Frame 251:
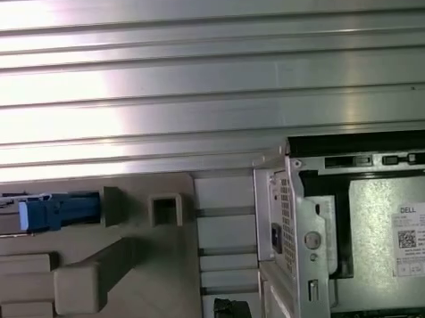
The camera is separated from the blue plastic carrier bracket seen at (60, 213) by 9 inches.
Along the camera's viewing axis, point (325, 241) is 7 inches out.
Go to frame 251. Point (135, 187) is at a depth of 14 inches.
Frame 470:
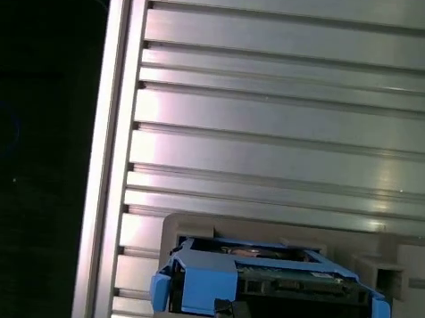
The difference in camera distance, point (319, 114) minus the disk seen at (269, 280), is 6 inches.
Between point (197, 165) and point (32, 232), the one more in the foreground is point (197, 165).
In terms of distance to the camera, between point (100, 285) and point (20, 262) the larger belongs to point (20, 262).
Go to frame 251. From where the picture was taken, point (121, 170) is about 14 inches away.
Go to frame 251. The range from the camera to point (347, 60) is 15 inches.
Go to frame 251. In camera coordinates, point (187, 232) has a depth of 14 inches.
